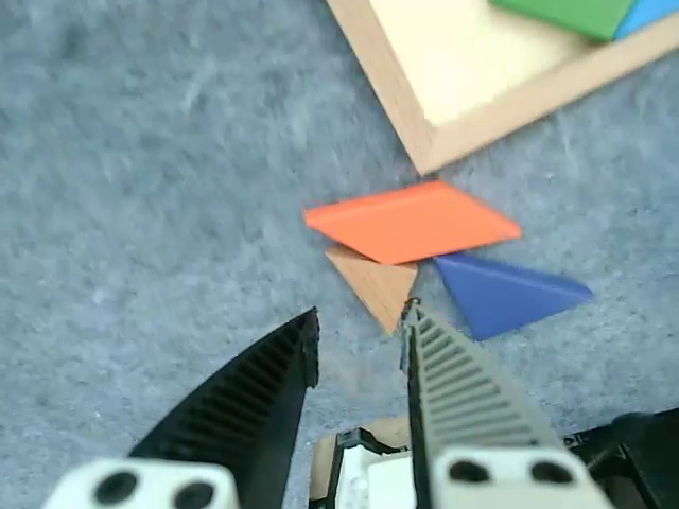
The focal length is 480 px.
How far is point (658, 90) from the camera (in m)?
0.146
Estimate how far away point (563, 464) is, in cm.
7.4
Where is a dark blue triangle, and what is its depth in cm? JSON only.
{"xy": [501, 297], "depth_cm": 17.9}
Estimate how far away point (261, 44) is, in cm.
13.8
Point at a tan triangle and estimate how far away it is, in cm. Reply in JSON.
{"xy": [380, 285], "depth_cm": 17.6}
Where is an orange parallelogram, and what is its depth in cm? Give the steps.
Pixel: (420, 222)
Edges: (405, 189), (420, 259)
Apparent size = √((420 - 405)² + (259 - 189)²) = 72 px
Actual size ≈ 2.6 cm
Depth = focal length × actual size / apparent size = 480 × 2.6 / 72 = 17.3 cm
